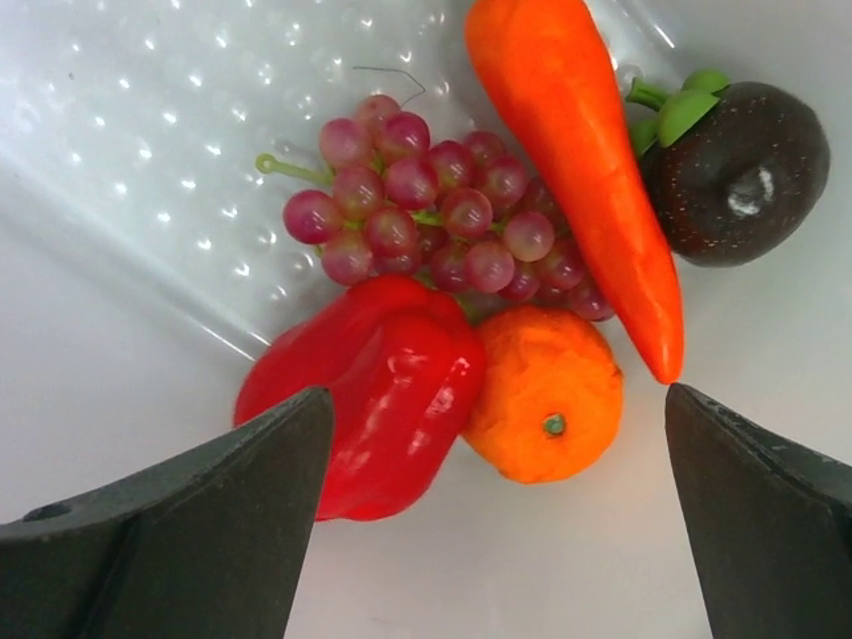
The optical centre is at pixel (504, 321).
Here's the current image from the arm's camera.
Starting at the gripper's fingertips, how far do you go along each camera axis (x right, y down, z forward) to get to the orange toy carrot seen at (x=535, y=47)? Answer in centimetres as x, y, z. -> (1.1, -10.2, 2.5)
